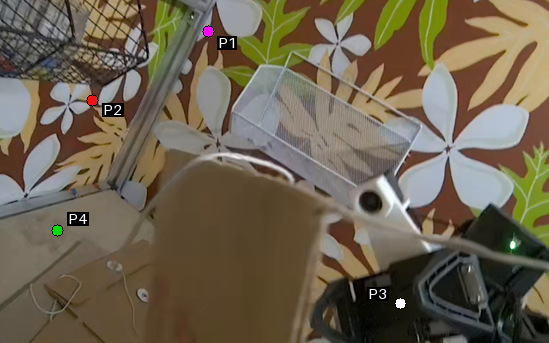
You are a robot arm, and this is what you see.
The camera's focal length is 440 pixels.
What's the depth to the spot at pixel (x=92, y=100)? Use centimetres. 74.2 cm
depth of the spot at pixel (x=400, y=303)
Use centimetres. 38.0 cm
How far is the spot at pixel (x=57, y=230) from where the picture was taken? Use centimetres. 67.7 cm
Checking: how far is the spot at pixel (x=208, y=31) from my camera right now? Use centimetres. 85.6 cm
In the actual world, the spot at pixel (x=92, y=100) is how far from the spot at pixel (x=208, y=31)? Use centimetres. 25.3 cm
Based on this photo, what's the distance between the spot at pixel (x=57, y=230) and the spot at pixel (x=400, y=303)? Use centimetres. 54.1 cm
